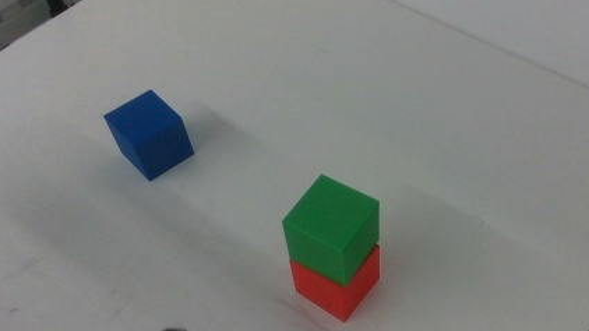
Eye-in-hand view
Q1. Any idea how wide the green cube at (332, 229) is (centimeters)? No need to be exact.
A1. That'd be about 7 centimeters.

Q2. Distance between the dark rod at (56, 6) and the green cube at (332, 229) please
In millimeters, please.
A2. Somewhere around 558 millimeters.

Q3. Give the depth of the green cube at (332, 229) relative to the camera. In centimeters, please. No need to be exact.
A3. 43 centimeters, roughly.

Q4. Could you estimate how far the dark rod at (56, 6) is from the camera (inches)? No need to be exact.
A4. Close to 31 inches.

